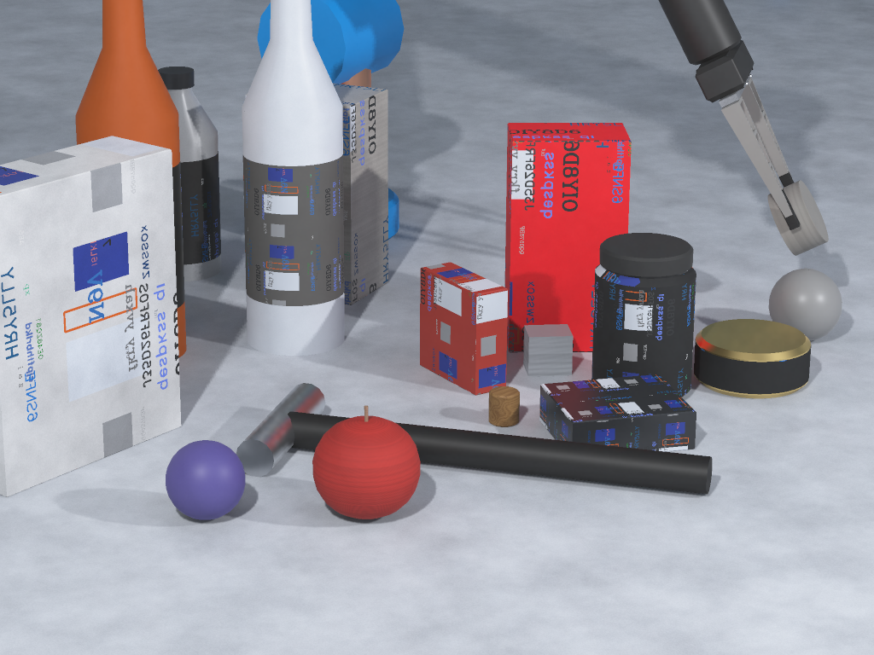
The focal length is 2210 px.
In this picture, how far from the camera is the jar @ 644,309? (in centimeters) About 156 centimetres
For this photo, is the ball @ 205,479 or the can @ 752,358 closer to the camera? The ball
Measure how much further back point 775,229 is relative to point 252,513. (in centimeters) About 60 centimetres
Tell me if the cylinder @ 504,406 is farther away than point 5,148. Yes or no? No
